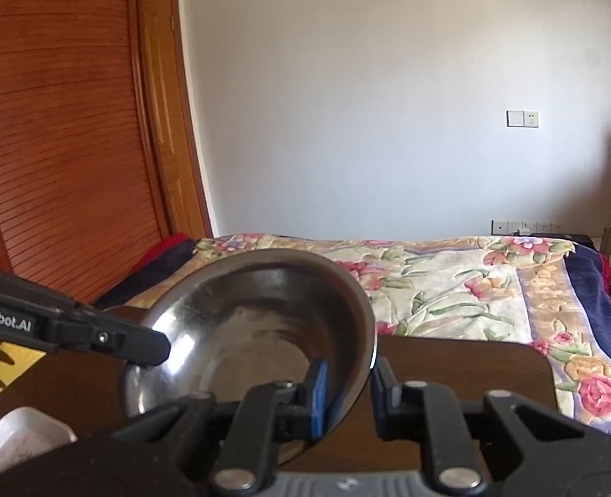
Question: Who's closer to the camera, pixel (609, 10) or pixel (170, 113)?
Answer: pixel (609, 10)

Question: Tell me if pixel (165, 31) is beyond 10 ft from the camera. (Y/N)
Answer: N

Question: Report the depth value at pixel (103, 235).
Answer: approx. 4.0 ft

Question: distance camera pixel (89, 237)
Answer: approx. 3.8 ft

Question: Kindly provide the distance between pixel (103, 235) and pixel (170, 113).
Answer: approx. 4.3 ft

